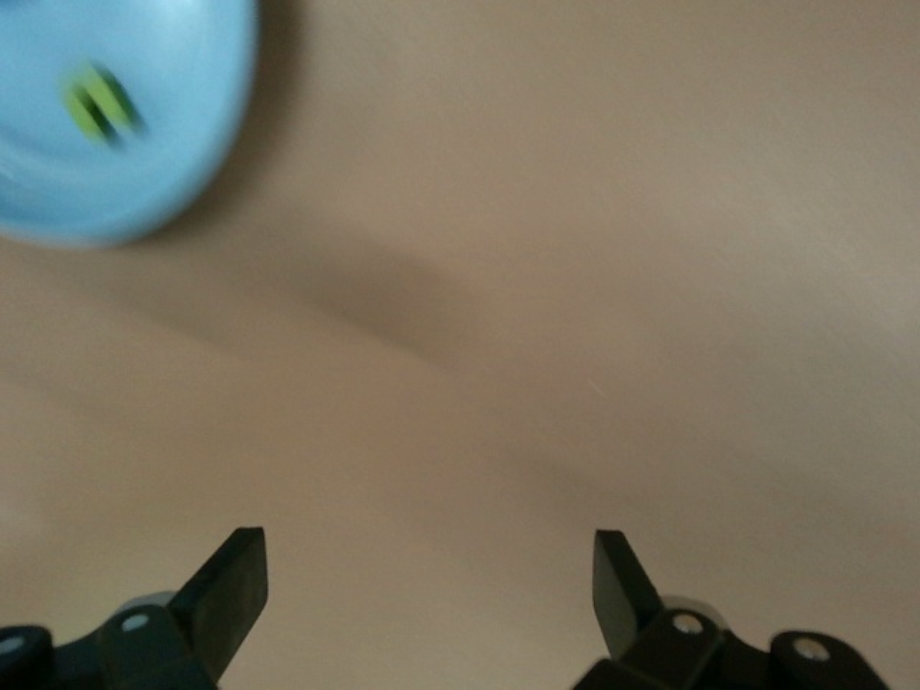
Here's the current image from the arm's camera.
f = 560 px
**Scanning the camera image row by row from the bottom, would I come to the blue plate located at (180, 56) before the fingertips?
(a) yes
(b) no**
b

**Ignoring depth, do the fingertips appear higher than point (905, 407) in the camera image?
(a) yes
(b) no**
b

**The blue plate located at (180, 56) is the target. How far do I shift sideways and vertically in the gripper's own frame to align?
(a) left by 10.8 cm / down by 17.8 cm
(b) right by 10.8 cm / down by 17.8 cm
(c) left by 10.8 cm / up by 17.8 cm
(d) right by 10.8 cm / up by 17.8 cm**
c

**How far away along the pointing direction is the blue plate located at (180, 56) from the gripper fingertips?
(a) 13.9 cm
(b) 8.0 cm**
b

